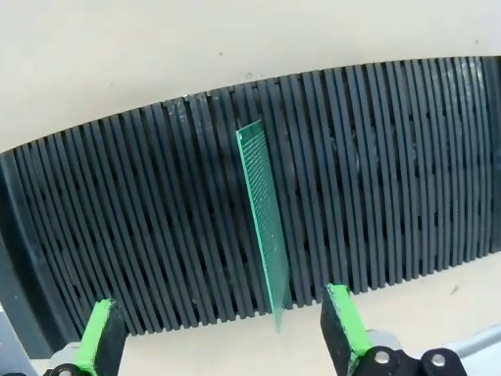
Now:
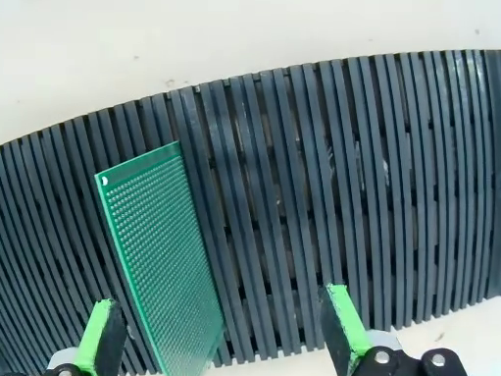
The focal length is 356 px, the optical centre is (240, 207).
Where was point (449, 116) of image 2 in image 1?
[457, 106]
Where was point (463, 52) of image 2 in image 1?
[466, 58]
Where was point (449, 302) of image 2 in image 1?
[461, 255]
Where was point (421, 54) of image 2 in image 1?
[436, 59]
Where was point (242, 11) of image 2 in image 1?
[303, 22]
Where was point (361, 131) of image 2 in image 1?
[394, 116]
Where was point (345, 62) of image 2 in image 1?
[382, 64]
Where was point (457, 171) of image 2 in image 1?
[463, 148]
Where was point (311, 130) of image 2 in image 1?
[358, 114]
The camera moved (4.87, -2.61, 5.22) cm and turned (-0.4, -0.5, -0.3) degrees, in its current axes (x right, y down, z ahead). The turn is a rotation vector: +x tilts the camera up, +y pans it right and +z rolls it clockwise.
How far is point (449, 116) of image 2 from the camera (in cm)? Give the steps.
Match in image 1: (457, 106)
Lens distortion: too large to triangulate
Depth ≈ 17.9 cm
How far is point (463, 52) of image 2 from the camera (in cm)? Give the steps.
Match in image 1: (466, 58)
Lens distortion: too large to triangulate
Depth ≈ 16.8 cm
